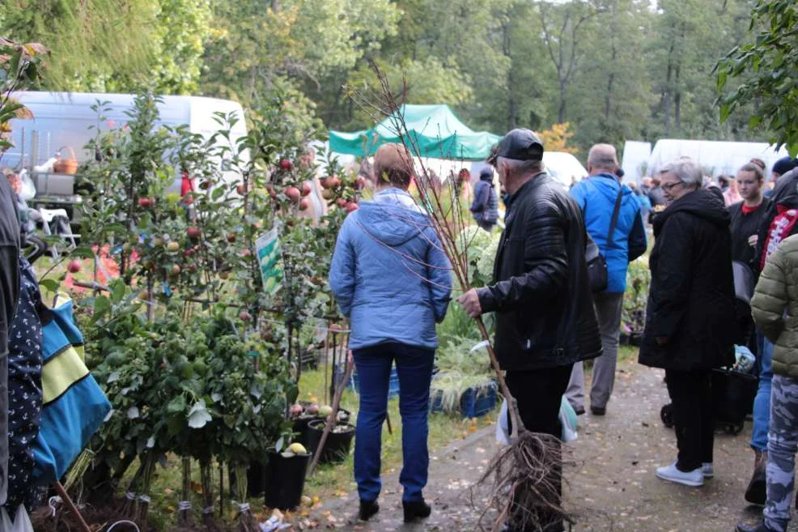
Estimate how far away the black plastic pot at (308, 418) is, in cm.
545.7
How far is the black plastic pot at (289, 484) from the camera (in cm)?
470.3
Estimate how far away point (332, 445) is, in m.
5.555
